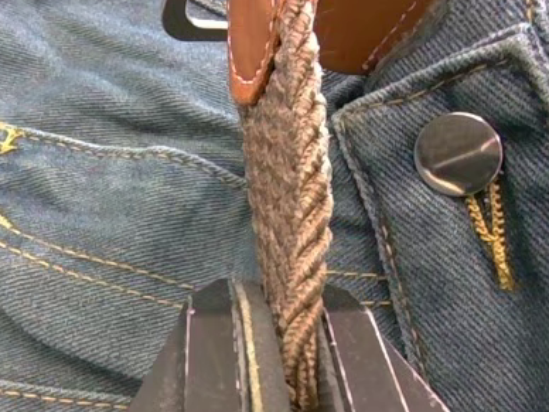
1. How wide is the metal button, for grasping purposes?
1.5 centimetres
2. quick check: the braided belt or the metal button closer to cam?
the braided belt
